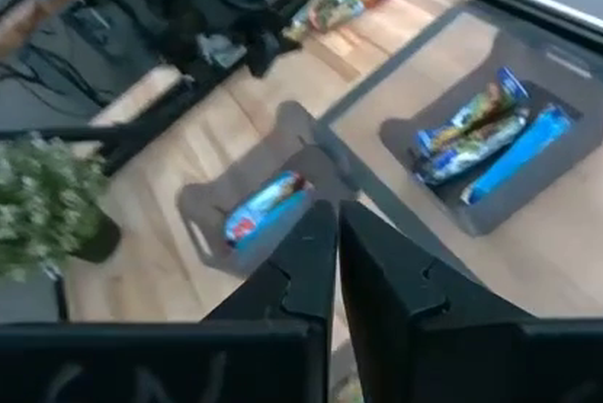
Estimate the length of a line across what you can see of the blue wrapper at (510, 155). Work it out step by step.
Physical size: about 13.5 cm
Edge pixels: (461, 196), (564, 113)
Size in the image = sqrt((564 - 461)^2 + (196 - 113)^2) = 132 px
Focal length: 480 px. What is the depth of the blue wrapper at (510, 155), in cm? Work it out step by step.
Depth = focal length * physical size / size in the image = 480 * 13.5 / 132 = 49.1 cm
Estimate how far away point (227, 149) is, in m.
0.71
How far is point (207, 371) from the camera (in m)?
0.03
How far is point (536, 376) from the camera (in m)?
0.04
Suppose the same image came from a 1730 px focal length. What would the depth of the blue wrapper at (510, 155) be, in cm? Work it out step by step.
Depth = focal length * physical size / size in the image = 1730 * 13.5 / 132 = 176.9 cm
